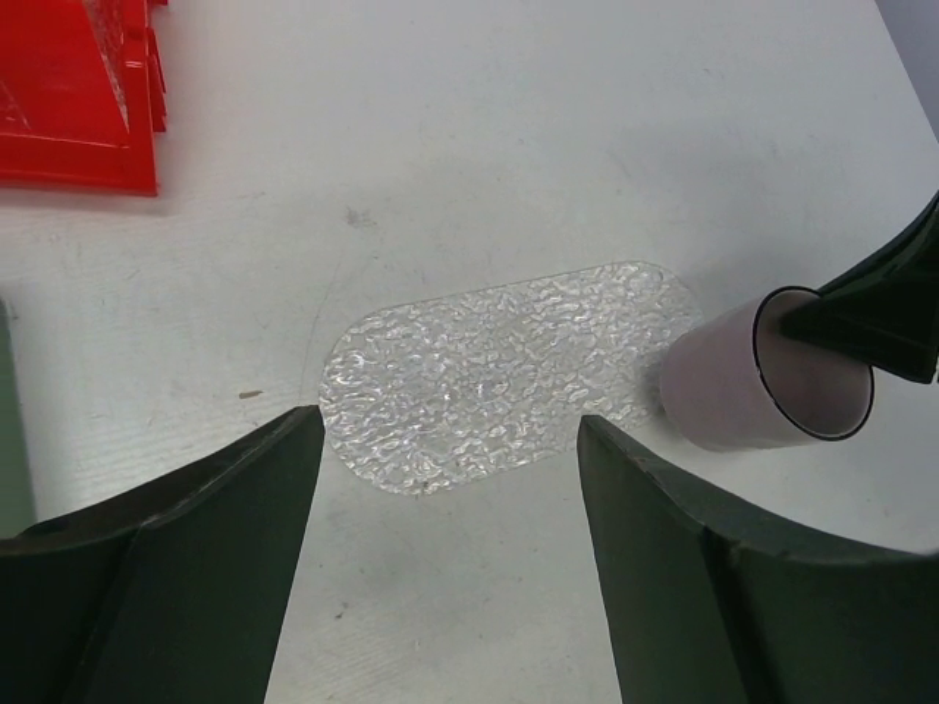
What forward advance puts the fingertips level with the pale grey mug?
~104 mm
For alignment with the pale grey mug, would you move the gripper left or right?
right
